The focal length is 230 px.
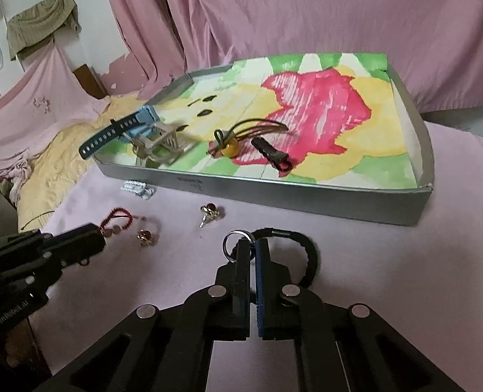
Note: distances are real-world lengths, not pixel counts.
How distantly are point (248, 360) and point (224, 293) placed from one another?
0.193 feet

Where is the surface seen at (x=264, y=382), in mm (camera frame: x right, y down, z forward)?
(11, 99, 90)

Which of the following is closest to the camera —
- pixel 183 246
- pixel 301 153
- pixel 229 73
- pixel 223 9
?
pixel 183 246

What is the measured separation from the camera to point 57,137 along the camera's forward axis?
4.762 ft

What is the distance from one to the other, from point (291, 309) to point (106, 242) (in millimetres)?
183

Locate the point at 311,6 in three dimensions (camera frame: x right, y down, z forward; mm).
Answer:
(257, -709, 606)

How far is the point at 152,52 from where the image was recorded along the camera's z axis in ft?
4.415

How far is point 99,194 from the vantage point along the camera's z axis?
0.241m

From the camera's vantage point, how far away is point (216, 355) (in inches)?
4.17

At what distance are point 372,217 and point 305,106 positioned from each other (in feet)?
0.544

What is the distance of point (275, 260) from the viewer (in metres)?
0.137

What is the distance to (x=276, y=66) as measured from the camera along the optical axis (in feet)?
0.980

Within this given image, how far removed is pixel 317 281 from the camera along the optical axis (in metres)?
0.121

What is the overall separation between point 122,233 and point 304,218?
0.158 meters

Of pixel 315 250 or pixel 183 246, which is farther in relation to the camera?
pixel 183 246

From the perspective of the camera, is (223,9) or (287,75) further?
(223,9)

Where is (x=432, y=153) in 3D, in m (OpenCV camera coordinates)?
(0.125, -0.027, 0.109)

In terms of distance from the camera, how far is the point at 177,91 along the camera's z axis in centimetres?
36.1

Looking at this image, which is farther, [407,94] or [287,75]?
[287,75]

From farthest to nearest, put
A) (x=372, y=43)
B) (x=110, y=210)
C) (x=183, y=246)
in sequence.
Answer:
(x=372, y=43) > (x=110, y=210) > (x=183, y=246)

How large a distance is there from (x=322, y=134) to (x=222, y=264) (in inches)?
5.77

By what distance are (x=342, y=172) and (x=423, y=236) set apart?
7.9 centimetres

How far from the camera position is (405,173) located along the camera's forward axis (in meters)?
0.135
